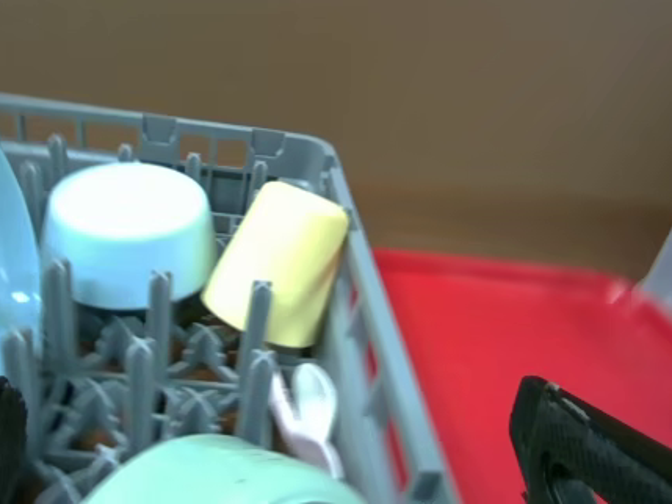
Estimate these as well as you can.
Prompt: How far forward must the end effector still travel before its fingertips come level with the cup located at 284,248? Use mm.
Response: 181

Prompt: lateral offset of the cup located at 284,248 from the gripper fingers? Use mm.
Response: right 9

